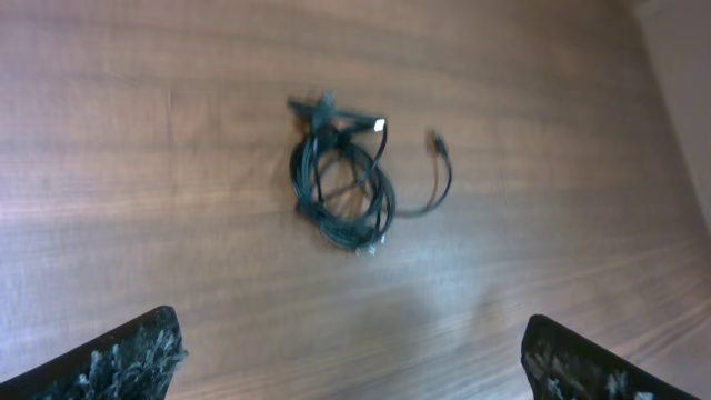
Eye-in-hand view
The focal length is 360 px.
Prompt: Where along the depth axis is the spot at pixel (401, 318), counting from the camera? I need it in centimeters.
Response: Approx. 33.6 centimeters.

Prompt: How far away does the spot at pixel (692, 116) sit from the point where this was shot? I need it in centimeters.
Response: Approx. 72.7 centimeters.

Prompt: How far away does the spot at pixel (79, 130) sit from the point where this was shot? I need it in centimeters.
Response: Approx. 24.9 centimeters.

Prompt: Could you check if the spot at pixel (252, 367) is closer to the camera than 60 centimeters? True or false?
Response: True.

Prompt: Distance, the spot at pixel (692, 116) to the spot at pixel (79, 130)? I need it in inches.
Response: Approx. 39.7 inches.

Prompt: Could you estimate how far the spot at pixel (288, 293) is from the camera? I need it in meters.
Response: Approx. 0.291 meters.

